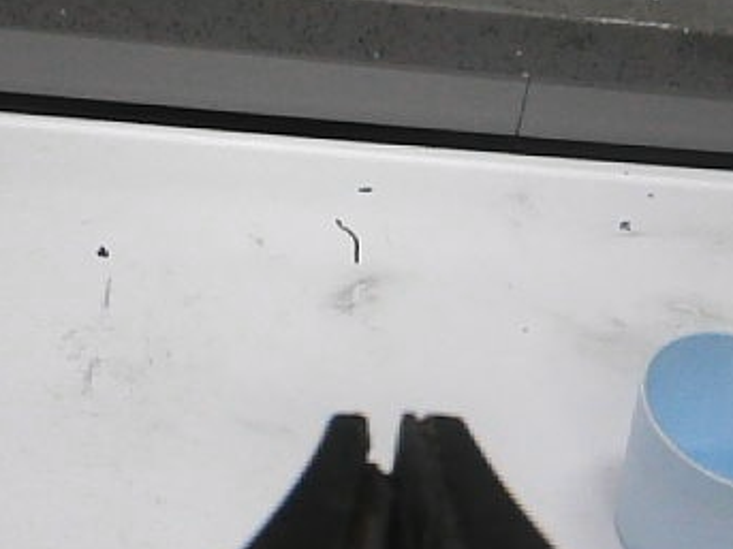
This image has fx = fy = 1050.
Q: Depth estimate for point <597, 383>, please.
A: 49.6 cm
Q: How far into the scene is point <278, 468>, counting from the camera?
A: 44.5 cm
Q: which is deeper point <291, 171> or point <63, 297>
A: point <291, 171>
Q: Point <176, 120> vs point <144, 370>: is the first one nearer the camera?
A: nope
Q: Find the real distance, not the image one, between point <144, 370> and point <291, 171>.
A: 16.4 cm
